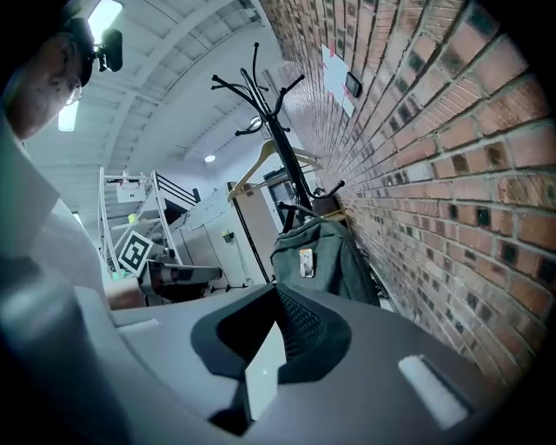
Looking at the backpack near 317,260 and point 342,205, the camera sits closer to the backpack near 317,260.
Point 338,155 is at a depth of 114 centimeters.
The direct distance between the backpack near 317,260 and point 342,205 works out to 200 centimeters.
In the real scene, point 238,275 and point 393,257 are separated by 226 centimeters, point to point.
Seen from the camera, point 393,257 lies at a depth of 67 centimeters.
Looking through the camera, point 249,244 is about 202 centimeters away.
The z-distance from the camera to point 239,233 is 206 centimeters.
